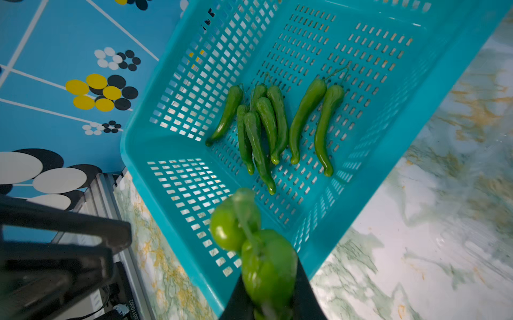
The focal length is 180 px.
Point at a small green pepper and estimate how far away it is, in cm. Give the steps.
Pixel: (234, 98)
Edge pixels: (213, 143), (239, 87)
Size in the image = √((239 − 213)² + (143 − 87)²) = 62 px
Actual size ≈ 9.7 cm
Distance = focal length × actual size ÷ size in the image = 180 × 9.7 ÷ 62 = 28.2 cm
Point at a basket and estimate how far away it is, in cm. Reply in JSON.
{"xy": [407, 44], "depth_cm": 20.8}
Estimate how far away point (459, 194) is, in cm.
17.1
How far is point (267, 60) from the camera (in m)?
0.288
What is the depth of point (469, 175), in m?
0.171
